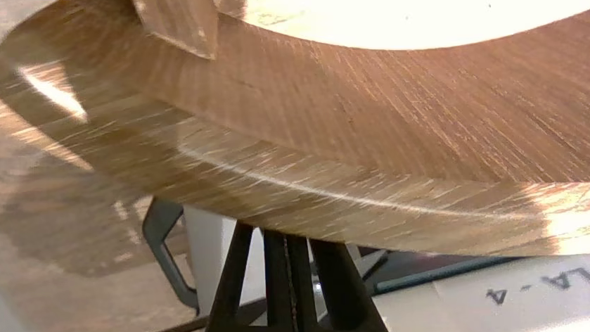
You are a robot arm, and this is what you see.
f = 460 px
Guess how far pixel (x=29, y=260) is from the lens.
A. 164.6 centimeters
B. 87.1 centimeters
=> B
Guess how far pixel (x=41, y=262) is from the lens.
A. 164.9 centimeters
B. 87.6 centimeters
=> B
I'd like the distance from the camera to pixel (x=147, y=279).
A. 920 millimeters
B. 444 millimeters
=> A
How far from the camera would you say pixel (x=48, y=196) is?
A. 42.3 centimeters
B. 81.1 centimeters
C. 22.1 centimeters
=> B
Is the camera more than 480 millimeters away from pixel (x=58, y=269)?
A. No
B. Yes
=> B
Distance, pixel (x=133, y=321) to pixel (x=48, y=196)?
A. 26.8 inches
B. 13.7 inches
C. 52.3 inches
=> B
